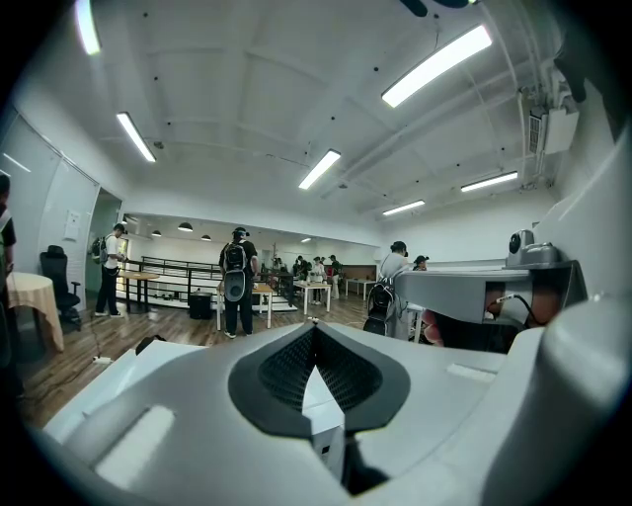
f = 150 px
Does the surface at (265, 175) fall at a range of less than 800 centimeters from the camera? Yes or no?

Yes.

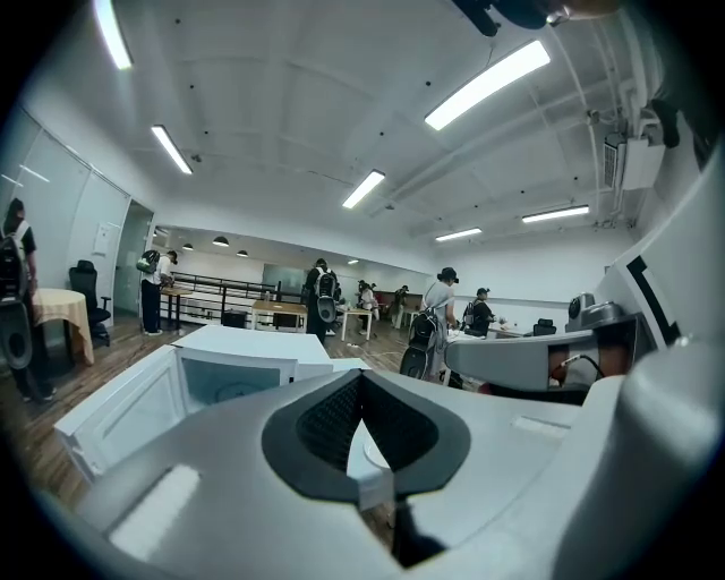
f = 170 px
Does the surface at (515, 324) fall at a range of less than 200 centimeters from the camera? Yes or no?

No.

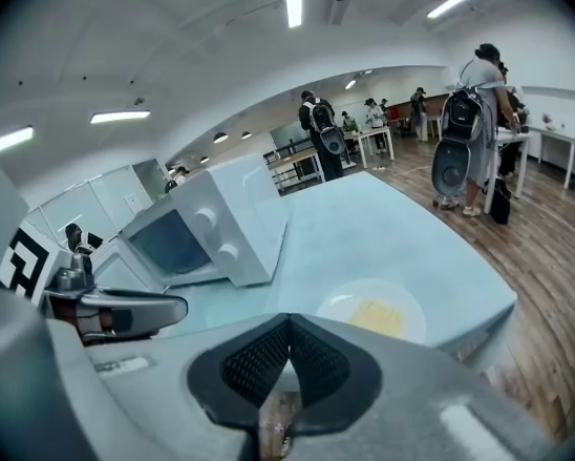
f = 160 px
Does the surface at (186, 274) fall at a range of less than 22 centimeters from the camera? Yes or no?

No.

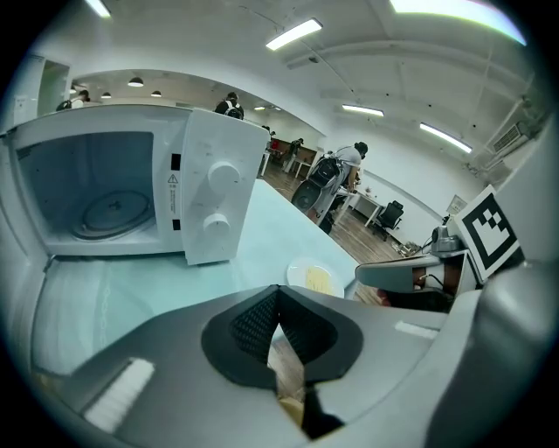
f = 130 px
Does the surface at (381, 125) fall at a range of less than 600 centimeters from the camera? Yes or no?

Yes.

